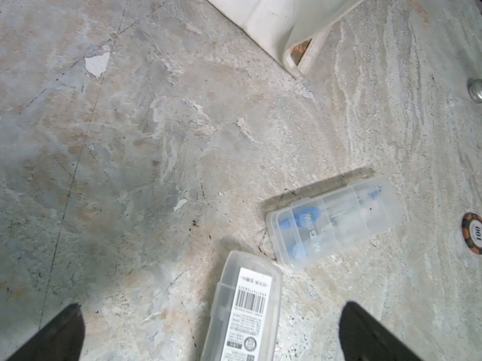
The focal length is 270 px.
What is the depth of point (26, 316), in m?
0.150
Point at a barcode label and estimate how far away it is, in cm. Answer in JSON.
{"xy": [250, 300], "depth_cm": 17.5}
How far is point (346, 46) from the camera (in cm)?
29.1
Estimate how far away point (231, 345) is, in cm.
16.5
